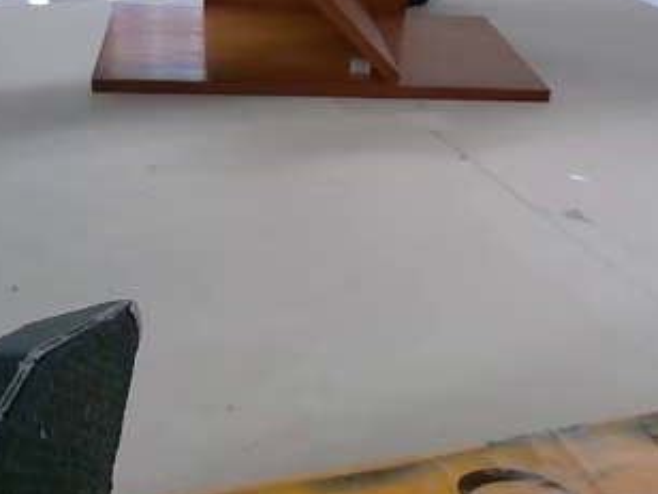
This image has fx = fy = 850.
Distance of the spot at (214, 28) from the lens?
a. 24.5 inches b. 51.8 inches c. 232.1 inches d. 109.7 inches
a.
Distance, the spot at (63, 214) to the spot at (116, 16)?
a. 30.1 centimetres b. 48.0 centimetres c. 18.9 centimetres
a.
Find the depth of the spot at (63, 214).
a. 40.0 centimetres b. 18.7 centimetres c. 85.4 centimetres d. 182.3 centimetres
a.
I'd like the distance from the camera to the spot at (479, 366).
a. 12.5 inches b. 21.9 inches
a.
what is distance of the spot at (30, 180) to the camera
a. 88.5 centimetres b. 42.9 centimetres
b.
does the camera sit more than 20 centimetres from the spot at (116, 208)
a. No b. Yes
b.
